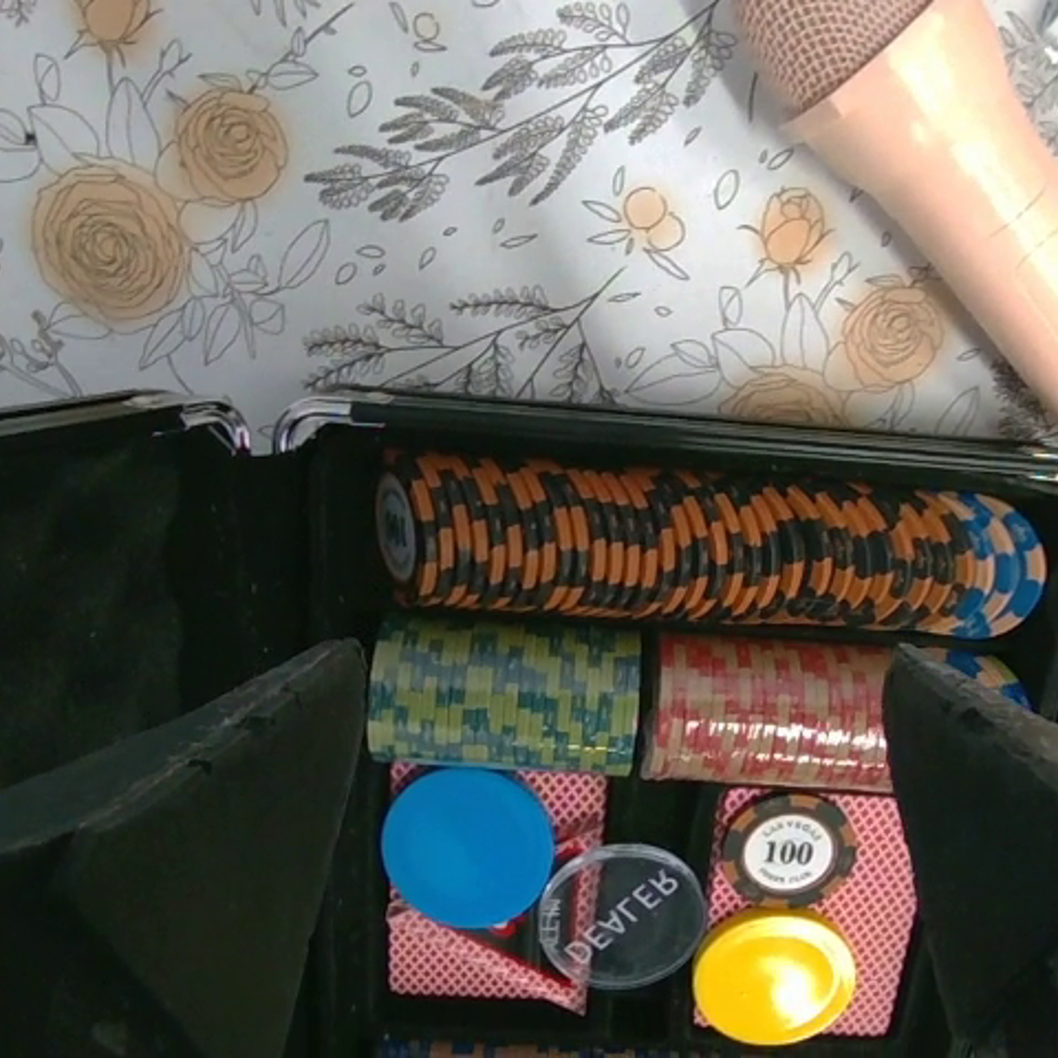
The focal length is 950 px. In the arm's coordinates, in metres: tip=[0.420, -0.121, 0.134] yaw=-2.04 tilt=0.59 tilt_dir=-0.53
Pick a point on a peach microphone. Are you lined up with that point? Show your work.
Peach microphone: pixel (889, 71)
Going straight down, the gripper lands at: (608, 524)
Error right in the image ≈ 0.057 m
Error up in the image ≈ 0.097 m
Image right, in the arm's axes = (cos(yaw), sin(yaw)) = (cos(-2.04), sin(-2.04)) = (-0.452, -0.892)
Image up, in the arm's axes = (-sin(yaw), cos(yaw)) = (0.892, -0.452)
Move = error right * image right + error up * image up = 0.057 * (-0.452, -0.892) + 0.097 * (0.892, -0.452) = (0.061, -0.095) m
New position = tip + move = (0.420, -0.121) + (0.061, -0.095) = (0.481, -0.216) m
Distance to move = sqrt(0.061^2 + (-0.095)^2) = 0.113 m
Lined up (within 0.02 m)? 0.113 >= 0.02, so no
